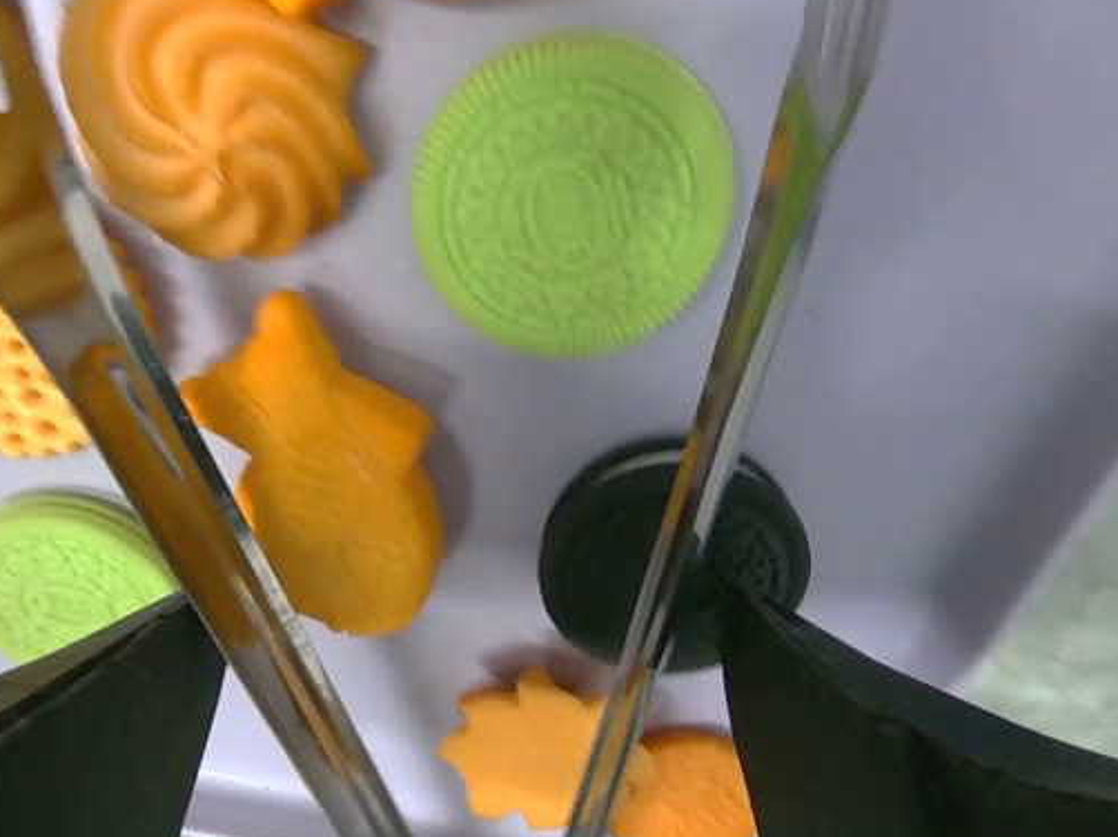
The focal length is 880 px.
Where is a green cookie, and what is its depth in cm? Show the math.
Location: (573, 190)
Edges: (410, 193), (736, 193)
Span in pixels = 736 − 410 = 326 px
Real span ≈ 4.5 cm
Depth = focal length × real span ÷ span in pixels = 880 × 4.5 ÷ 326 = 12.1 cm
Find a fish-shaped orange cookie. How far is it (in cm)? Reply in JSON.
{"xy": [328, 488], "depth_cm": 14.0}
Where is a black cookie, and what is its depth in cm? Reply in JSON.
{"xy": [629, 555], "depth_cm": 14.6}
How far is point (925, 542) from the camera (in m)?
0.157
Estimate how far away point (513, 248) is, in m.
0.125
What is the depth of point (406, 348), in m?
0.140
